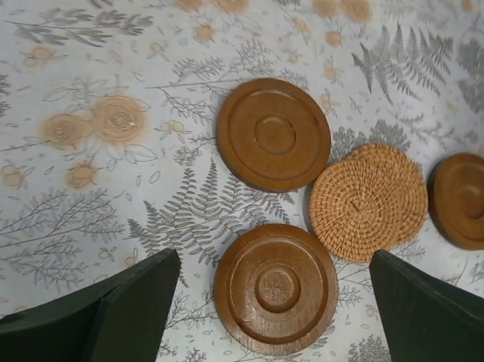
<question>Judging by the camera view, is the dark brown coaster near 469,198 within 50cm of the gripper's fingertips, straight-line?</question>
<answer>Yes.</answer>
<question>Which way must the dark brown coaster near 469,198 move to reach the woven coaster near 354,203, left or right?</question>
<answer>Left.</answer>
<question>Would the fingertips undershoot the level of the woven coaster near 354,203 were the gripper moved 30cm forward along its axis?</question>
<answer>No.</answer>
